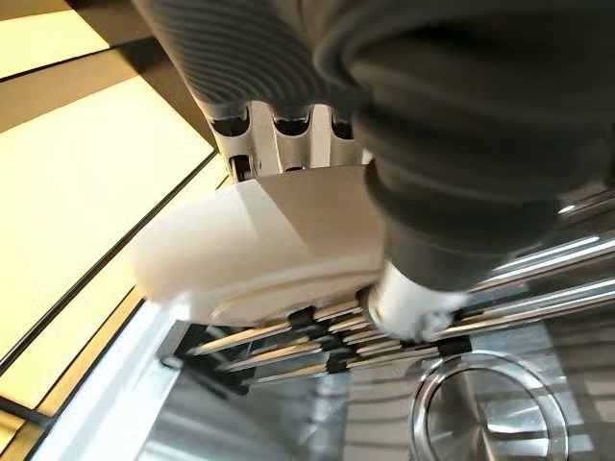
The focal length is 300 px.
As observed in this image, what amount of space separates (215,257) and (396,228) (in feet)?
0.219

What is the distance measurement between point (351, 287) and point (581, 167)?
0.087m

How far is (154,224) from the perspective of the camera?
0.377 feet

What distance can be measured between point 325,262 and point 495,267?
5.4 cm

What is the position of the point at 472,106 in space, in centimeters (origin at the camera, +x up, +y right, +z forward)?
(2.3, 2.6, 5.0)

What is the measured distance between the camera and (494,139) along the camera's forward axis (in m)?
0.053

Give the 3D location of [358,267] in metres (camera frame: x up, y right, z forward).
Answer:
(-0.007, 0.016, 0.111)

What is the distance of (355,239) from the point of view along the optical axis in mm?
110

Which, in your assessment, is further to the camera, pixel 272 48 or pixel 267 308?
pixel 267 308

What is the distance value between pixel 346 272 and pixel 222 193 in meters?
0.056

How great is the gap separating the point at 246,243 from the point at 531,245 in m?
0.086

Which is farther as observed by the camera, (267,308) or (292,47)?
(267,308)

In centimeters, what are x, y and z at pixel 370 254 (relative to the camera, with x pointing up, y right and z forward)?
(-0.3, 2.0, 10.9)

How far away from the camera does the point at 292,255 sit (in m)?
0.111

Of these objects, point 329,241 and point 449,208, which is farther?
point 329,241

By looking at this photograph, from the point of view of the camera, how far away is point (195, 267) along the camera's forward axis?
11.1cm

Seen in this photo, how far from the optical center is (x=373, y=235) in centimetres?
10.9

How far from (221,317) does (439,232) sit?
10.7 centimetres

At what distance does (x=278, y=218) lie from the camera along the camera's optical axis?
112 mm

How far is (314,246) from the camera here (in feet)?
0.365

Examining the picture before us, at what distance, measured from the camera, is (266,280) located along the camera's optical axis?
11.5 centimetres
